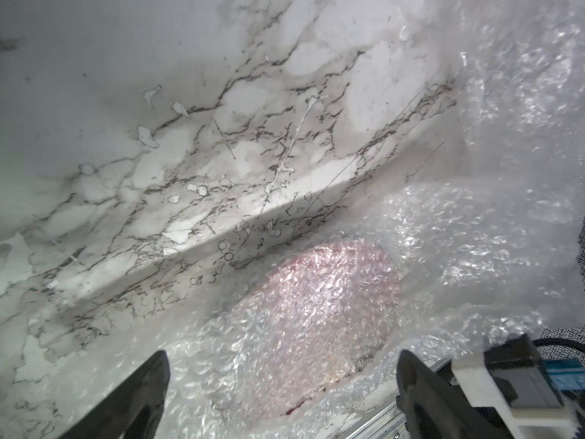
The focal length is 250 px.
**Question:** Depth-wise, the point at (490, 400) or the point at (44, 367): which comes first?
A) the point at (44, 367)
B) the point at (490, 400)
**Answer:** A

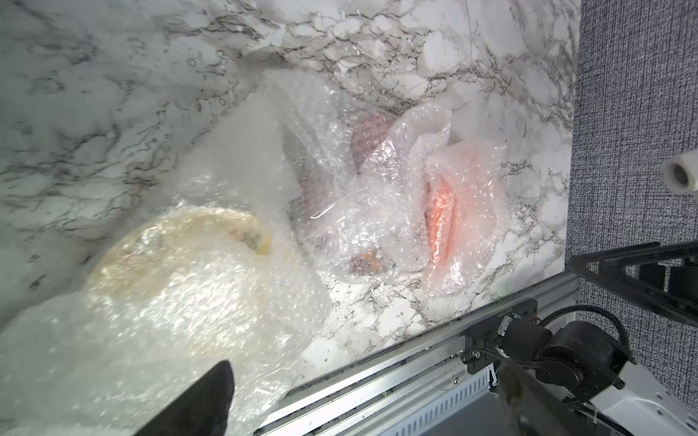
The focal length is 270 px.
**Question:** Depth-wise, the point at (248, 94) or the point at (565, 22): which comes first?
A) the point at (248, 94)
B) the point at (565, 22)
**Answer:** A

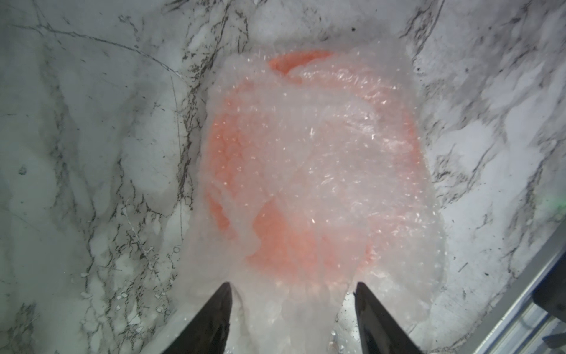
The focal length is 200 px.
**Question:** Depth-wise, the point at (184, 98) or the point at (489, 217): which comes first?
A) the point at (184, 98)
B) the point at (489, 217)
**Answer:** A

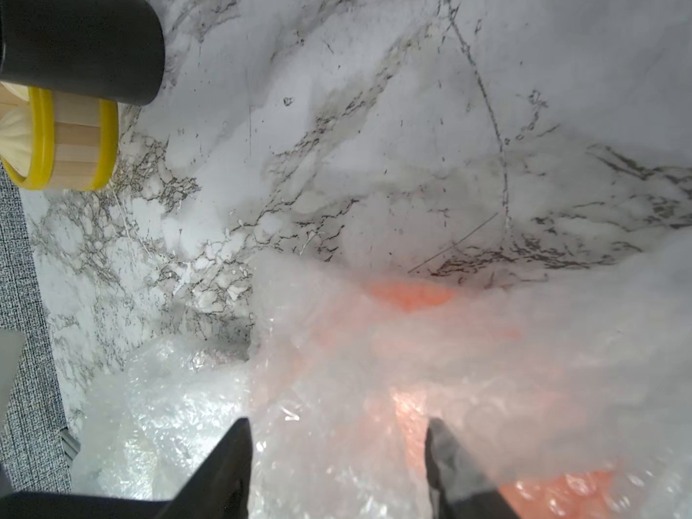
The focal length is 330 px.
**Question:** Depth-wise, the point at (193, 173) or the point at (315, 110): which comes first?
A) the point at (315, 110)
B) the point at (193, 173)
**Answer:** A

